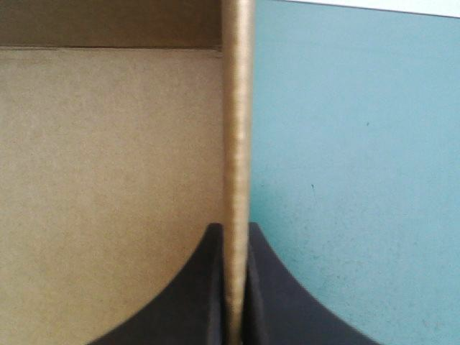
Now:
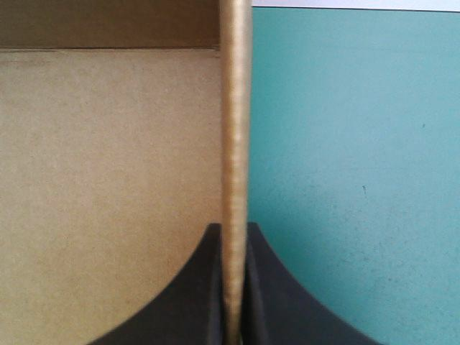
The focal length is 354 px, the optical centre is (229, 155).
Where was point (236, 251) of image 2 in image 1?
moved
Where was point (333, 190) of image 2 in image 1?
[283, 189]
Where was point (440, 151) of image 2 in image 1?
[383, 149]
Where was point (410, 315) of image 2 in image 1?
[357, 310]
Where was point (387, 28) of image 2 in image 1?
[333, 26]
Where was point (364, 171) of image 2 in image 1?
[313, 169]
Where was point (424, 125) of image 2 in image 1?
[368, 124]
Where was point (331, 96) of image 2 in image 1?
[280, 93]
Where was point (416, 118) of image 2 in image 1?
[361, 117]
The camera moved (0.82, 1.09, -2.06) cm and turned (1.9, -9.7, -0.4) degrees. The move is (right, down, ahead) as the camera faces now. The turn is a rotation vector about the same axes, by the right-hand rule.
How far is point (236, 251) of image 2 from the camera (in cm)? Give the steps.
In image 1: it moved, so can't triangulate
Estimated depth ≈ 8.2 cm
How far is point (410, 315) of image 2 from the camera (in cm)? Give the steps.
In image 1: (357, 310)
Lens distortion: small
With the camera's turn undone = (357, 310) rotated by (-1.9, 9.7, 0.4) degrees = (431, 339)
Shift in y = 339 - 315 = 24 px
Pixels from centre = 339 - 155 = 184 px
Depth = (focal length * move down - pixels from centre * move ahead) / shift = (354 * 1.09 - 184 * (-2.06)) / 24 = (385.86 - (-379.04)) / 24 = 764.9 / 24 = 31.9 cm
